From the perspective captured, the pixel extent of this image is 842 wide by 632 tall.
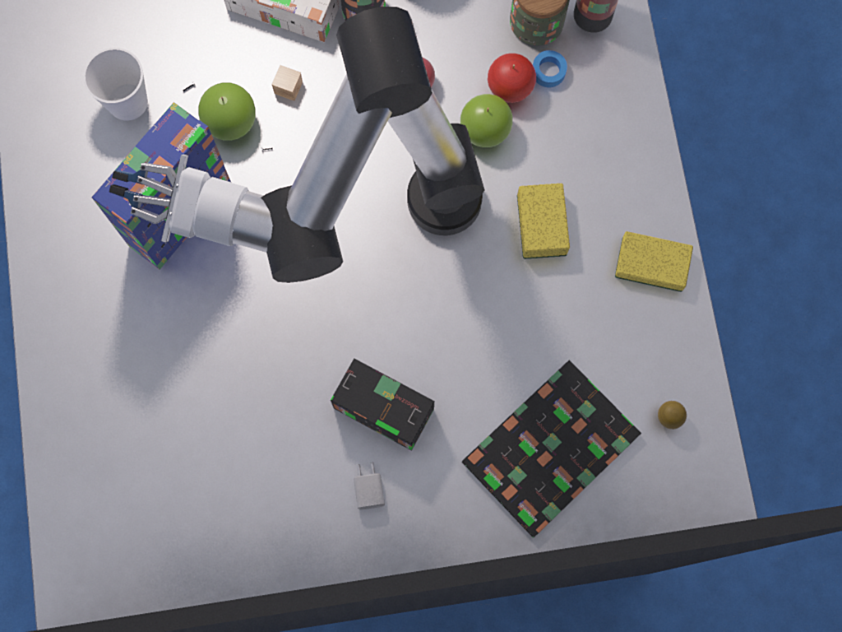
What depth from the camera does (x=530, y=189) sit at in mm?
1817

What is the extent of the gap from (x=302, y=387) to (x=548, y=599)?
1.078m

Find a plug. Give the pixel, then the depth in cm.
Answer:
[368, 490], 172.9 cm

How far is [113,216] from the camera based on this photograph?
5.406 feet

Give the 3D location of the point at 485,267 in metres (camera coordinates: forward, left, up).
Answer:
(1.829, -0.093, 0.069)

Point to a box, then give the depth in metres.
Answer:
(382, 404), 1.709 metres

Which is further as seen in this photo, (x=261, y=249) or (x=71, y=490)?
(x=71, y=490)

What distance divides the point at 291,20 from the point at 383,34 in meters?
0.595

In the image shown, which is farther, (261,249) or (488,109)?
(488,109)

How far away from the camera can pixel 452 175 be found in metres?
1.664

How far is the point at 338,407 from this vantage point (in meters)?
1.742

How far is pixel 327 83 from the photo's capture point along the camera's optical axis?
1.896 meters

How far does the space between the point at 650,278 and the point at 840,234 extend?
1.209 m

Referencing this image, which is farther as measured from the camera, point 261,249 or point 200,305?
point 200,305

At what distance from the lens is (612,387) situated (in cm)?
178.8

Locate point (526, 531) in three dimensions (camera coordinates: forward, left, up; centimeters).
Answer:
(173.9, -14.5, -29.5)

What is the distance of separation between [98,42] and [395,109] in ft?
2.415

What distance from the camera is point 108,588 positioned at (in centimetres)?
172.1

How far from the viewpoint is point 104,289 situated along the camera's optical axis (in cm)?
182.0
